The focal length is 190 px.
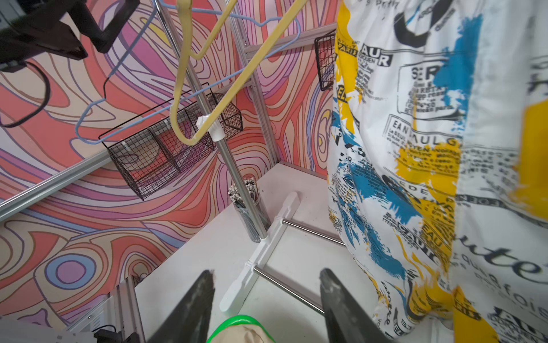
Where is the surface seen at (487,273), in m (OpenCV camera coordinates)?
(0.191, 0.081, 0.164)

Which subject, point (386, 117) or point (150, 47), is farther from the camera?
point (150, 47)

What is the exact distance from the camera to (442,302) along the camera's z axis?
9.38 inches

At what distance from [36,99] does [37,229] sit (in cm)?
30.8

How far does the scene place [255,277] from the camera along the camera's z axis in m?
0.507

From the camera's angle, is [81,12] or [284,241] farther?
[284,241]

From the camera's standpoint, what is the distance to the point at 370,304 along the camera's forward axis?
0.409 metres

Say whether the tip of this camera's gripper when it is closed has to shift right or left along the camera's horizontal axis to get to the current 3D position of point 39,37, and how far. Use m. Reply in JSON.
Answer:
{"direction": "left", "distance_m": 0.199}

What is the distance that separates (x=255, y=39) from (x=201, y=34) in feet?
0.600

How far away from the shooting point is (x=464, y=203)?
161 millimetres

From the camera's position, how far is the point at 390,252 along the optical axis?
281 millimetres

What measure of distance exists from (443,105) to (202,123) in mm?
340

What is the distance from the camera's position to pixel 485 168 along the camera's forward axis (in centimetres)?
14.1

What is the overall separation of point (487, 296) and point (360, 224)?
0.471 feet

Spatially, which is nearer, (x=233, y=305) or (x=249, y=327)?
(x=249, y=327)

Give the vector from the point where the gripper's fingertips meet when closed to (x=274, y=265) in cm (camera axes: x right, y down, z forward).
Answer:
(2.7, 19.5, 44.3)

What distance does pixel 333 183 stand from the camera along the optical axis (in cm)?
33.2

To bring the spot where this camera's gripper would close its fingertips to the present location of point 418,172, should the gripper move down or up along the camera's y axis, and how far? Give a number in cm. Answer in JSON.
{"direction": "up", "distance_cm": 5.0}

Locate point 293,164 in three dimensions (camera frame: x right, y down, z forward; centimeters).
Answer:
(13.4, -2.9, 90.2)

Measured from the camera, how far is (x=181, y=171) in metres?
0.692

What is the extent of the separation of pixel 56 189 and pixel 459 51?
2.491 ft

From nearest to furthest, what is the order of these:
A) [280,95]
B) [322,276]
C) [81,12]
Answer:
[322,276]
[81,12]
[280,95]

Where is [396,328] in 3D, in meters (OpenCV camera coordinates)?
(0.235, 0.262, 0.342)

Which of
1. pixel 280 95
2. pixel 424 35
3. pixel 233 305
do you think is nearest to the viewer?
pixel 424 35

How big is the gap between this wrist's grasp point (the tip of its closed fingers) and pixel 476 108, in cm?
17.7

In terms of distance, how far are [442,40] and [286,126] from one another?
689mm

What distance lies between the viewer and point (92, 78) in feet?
1.628
